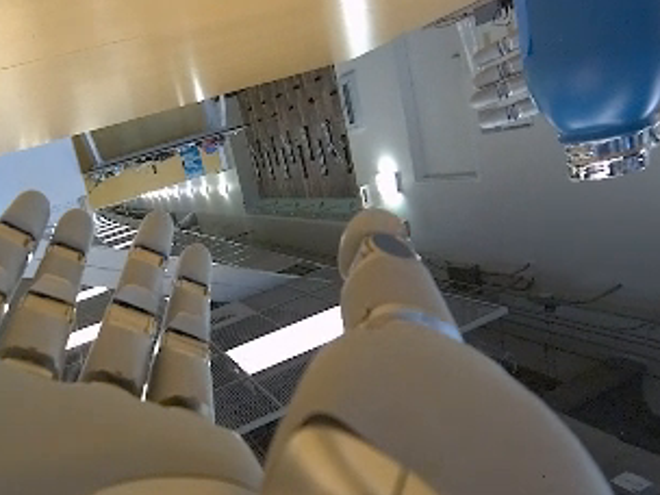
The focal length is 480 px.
At what distance from the camera does the spot at pixel (598, 103) appear, in m?

0.31

Checking: how far is the spot at pixel (537, 168) from my camera right now, in m?

4.32

What distance separates the spot at pixel (144, 87) from the camera, in m?

0.89

What's the depth to the spot at pixel (417, 213), in m?

5.12

Range to the spot at pixel (513, 239), in m?

4.57

